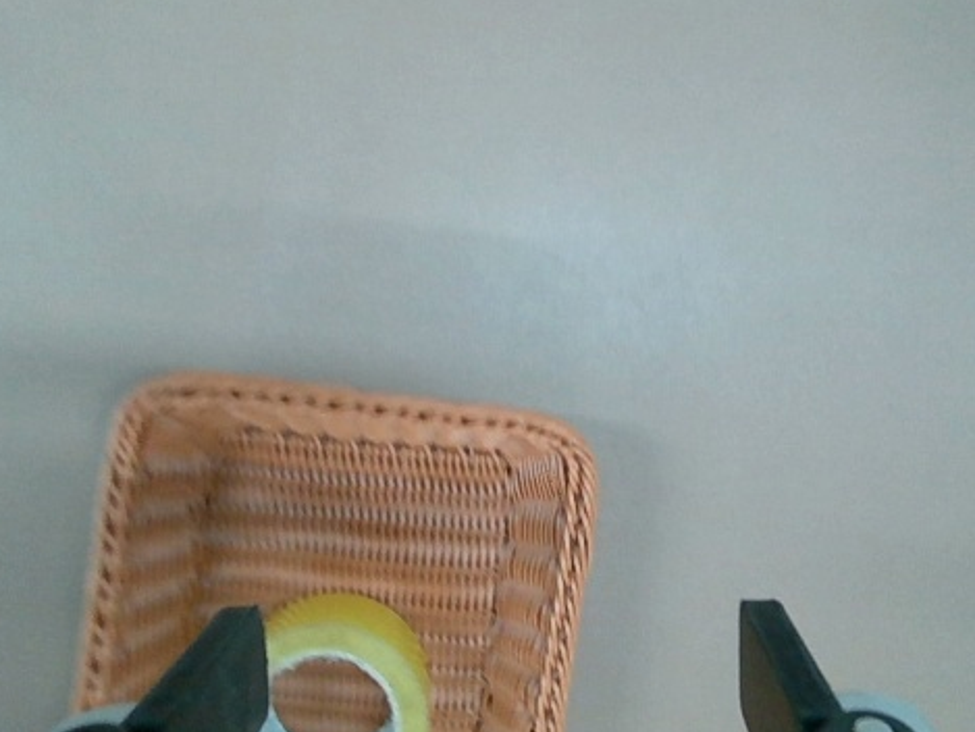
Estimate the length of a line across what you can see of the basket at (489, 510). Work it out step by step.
Real size ≈ 24.3 cm
Opposite edges: (92, 563), (576, 629)
Size in the image = sqrt((576 - 92)^2 + (629 - 563)^2) = 488 px
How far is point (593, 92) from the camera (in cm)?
47.7
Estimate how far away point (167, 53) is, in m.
0.447
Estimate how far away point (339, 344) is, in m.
0.461
